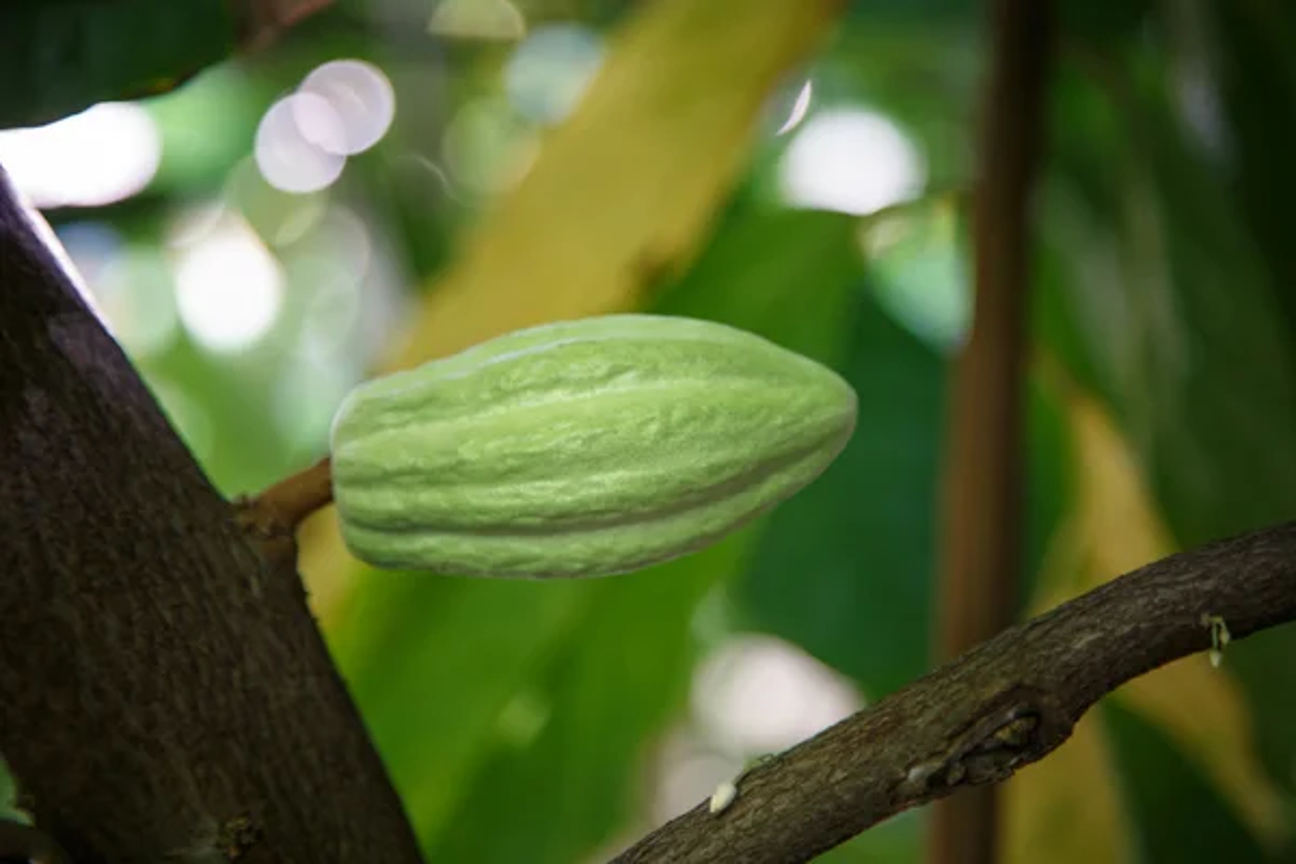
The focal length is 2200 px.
Operator: Could you tell me how long the green cacao pod @ (579, 446) is in the real world? (Unit: mm) Format: JSON
Robot: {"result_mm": 115}
Operator: Before the grasp: does the green cacao pod @ (579, 446) fit within a 80 millimeters grip aperture? Format: JSON
Robot: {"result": true}
Operator: How far should the jaws open to grab the yellow leaf @ (1156, 696)? (Unit: mm) Format: JSON
Robot: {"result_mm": 81}
Operator: Nearer to camera: the green leaf @ (657, 601), or the green cacao pod @ (579, 446)? Format: JSON
Robot: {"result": "green cacao pod"}
